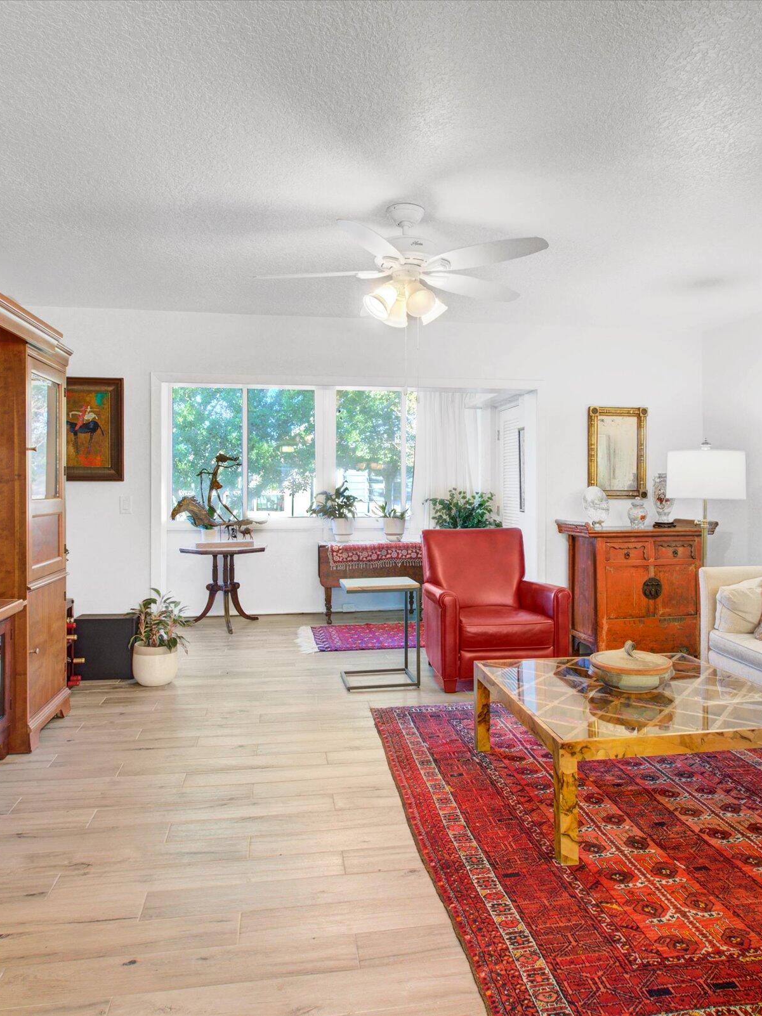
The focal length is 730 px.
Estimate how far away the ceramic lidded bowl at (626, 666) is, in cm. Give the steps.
Endpoints: (592, 653), (661, 683)
True size ≈ 27.6 cm
Apparent size = √((661 − 592)² + (683 − 653)²) = 75 px
Distance from the camera = focal length × true size ÷ apparent size = 730 × 27.6 ÷ 75 = 268.6 cm
